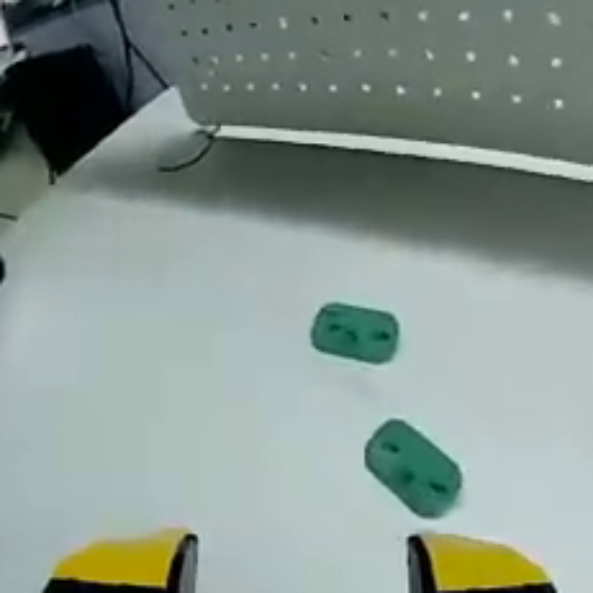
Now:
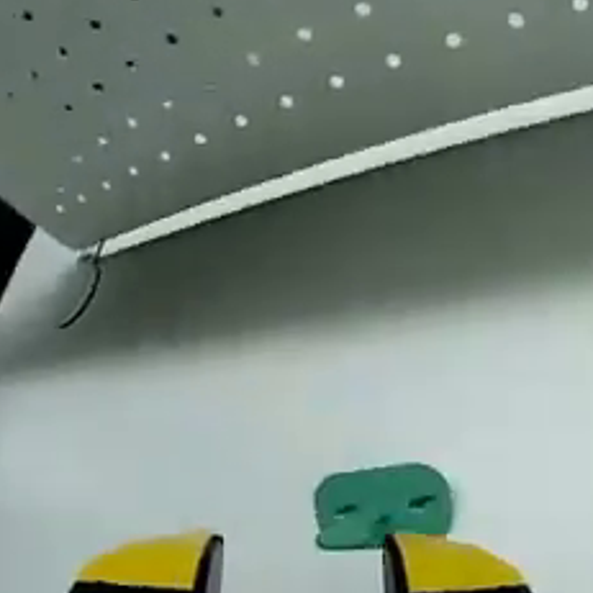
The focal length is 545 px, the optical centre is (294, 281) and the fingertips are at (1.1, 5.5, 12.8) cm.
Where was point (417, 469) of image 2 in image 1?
[385, 315]
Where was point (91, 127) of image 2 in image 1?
[261, 44]
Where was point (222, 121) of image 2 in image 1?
[352, 83]
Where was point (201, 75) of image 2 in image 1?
[353, 48]
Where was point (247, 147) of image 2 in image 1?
[362, 107]
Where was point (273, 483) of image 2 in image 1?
[287, 306]
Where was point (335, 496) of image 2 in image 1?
[329, 317]
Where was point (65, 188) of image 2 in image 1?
[216, 74]
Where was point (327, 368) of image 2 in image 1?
[353, 254]
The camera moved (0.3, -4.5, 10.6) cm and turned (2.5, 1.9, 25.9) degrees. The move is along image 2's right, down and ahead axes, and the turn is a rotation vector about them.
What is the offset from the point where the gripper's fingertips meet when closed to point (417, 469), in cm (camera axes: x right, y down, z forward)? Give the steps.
Match in image 1: (385, 315)
Lens distortion: large, but it has little effect on this depth
Without the rotation = (385, 315) rotated by (-2.5, -1.9, -25.9) degrees = (378, 299)
Parallax in y = 299 - 469 = -170 px
Pixels from centre = 299 - 281 = 18 px
Depth = (focal length * move down - pixels from centre * move ahead) / parallax = (545 * (-4.5) - 18 * 10.6) / (-170) = (-2452.5 - 190.8) / (-170) = -2643.3 / (-170) = 15.5 cm
Right of the camera ~ 3.7 cm
Down from the camera ~ 5.7 cm
Offset = (right, down, depth) - fingertips = (3.7, 5.7, 15.5) - (1.1, 5.5, 12.8) = (2.6, 0.2, 2.7) cm
Would the fingertips close on that exact spot? no
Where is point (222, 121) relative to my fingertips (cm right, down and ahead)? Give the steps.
Match in image 1: (352, 83)
Lens distortion: small
Without the rotation = (352, 83) rotated by (-2.5, -1.9, -25.9) degrees = (248, 107)
Parallax in x = 248 - 222 = 26 px
Pixels from centre = 248 - 294 = -46 px
Depth = (focal length * move right - pixels from centre * move ahead) / parallax = (545 * 0.3 - (-46) * 10.6) / 26 = (163.5 - (-487.6)) / 26 = 651.1 / 26 = 25.0 cm
Right of the camera ~ -3.5 cm
Down from the camera ~ -7.6 cm
Offset = (right, down, depth) - fingertips = (-3.5, -7.6, 25.0) - (1.1, 5.5, 12.8) = (-4.6, -13.1, 12.2) cm
Would the fingertips close on that exact spot? no
